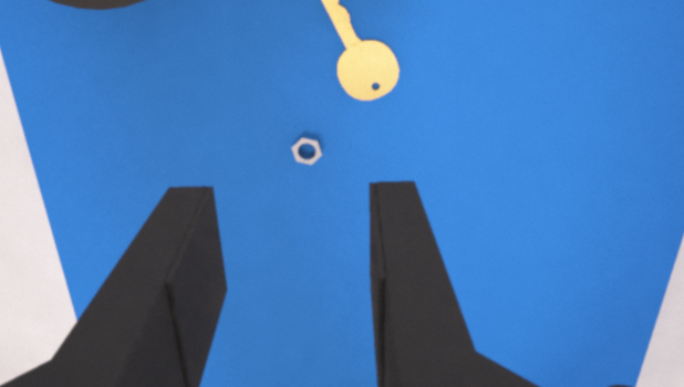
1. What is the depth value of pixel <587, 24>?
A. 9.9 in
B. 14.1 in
A
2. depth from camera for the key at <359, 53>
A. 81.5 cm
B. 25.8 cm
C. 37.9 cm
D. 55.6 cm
B
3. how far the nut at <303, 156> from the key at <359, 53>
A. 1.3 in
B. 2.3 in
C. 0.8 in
B
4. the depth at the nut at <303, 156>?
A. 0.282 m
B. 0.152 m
A
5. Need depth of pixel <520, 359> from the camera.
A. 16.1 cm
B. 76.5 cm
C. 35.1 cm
C
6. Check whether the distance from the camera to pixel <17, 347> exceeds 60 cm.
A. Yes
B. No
B
